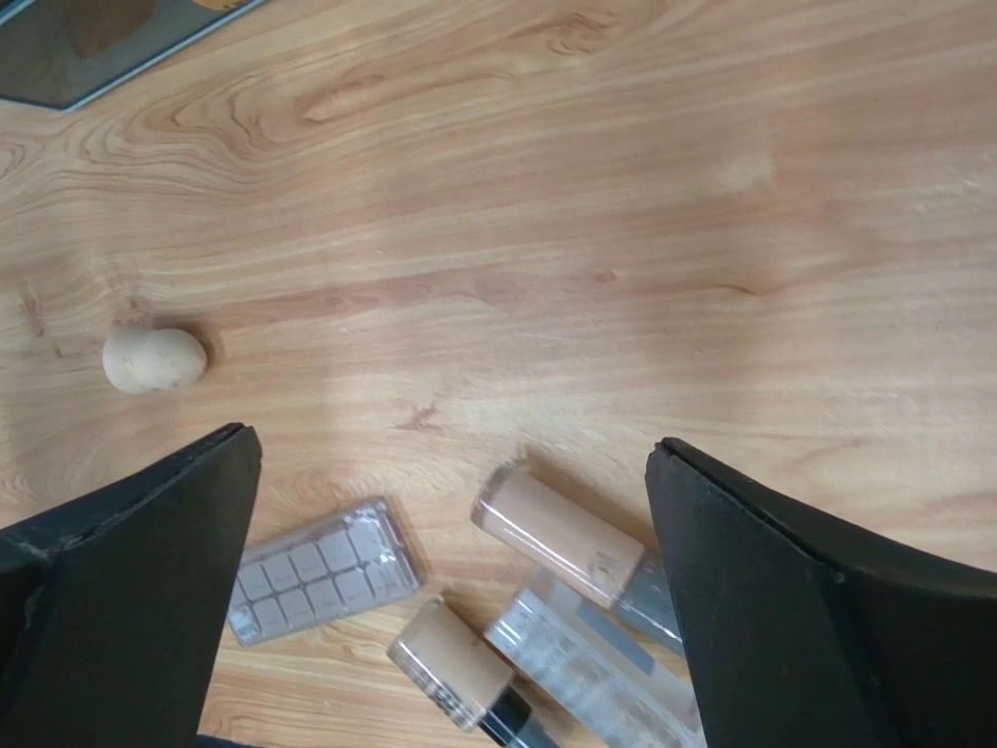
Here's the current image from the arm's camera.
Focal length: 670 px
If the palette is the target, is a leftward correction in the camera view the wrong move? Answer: no
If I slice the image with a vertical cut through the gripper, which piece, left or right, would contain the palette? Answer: left
